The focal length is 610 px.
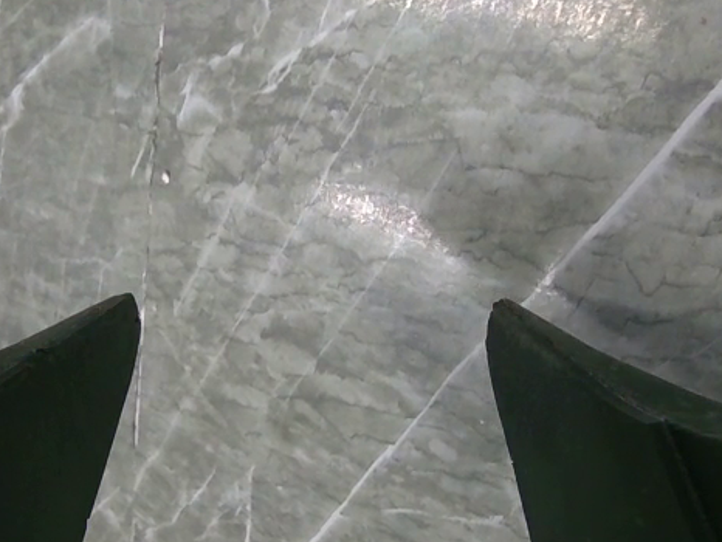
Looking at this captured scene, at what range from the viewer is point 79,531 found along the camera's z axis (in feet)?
0.388

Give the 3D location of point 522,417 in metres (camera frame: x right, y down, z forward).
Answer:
(0.032, 0.029, 0.123)

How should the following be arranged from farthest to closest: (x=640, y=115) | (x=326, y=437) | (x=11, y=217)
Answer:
(x=11, y=217) > (x=326, y=437) > (x=640, y=115)

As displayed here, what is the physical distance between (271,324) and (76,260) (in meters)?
0.133

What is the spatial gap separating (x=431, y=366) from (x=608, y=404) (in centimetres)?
11.2

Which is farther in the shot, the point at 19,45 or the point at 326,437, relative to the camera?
the point at 19,45

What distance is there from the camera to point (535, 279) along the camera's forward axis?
171 mm

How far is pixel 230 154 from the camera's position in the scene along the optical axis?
22.5cm

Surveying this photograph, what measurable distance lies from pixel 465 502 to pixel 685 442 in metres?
0.144

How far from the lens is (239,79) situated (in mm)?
214

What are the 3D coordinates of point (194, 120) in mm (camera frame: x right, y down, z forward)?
(-65, -59, 231)

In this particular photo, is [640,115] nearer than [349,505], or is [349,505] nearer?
[640,115]

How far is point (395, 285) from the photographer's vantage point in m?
0.197

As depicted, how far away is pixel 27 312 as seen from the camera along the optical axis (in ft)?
1.132

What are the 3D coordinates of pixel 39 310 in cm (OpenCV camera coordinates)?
(-18.2, 2.2, 33.6)

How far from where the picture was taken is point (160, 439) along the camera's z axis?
29.4 centimetres

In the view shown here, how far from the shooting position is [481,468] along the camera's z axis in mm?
195

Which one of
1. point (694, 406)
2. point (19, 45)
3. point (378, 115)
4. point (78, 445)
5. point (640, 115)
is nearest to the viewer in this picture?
point (694, 406)

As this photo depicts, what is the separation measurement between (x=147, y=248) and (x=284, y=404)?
93mm

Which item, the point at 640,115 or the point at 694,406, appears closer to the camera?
the point at 694,406

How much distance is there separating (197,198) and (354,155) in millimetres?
79

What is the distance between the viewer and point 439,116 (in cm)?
17.5

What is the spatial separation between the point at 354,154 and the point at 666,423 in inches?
5.35
